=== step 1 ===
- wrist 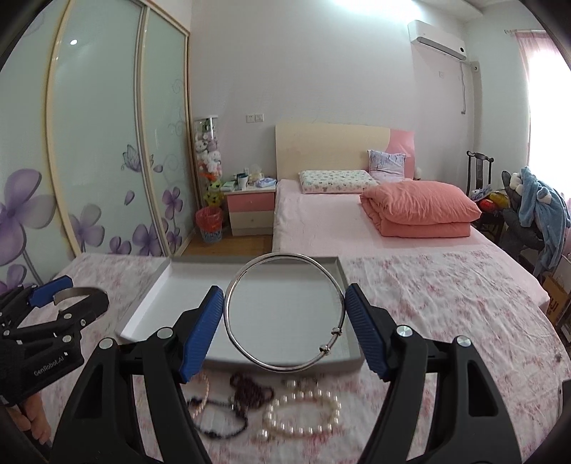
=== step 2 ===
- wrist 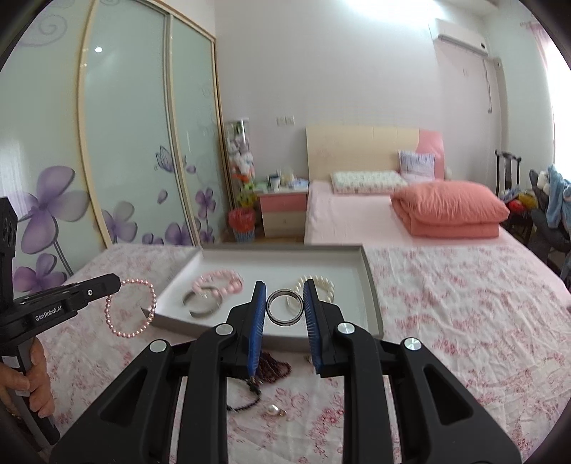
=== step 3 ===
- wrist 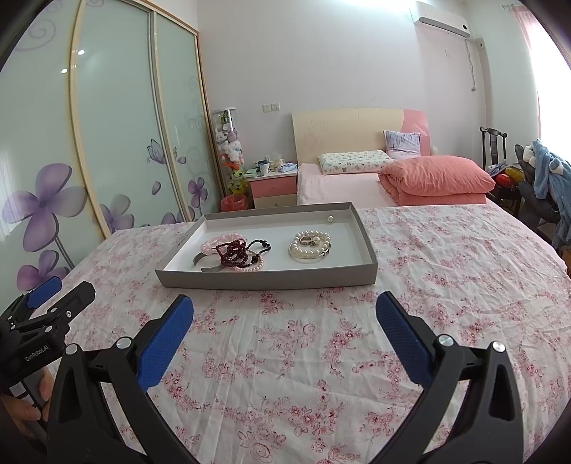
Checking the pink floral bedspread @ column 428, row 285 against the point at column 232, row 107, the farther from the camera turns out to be the point at column 232, row 107.
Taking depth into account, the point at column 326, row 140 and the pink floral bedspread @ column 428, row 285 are 2085 millimetres apart.
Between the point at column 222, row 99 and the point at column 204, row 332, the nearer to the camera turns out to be the point at column 204, row 332.
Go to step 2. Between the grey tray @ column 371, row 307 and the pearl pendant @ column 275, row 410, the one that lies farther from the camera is the grey tray.
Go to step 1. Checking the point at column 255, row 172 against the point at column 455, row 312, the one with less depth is the point at column 455, row 312.
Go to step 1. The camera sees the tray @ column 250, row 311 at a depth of 315 millimetres.
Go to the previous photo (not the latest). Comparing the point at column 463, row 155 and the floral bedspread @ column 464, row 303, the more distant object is the point at column 463, row 155.
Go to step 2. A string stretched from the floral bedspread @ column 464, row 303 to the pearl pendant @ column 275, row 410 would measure 307 millimetres.
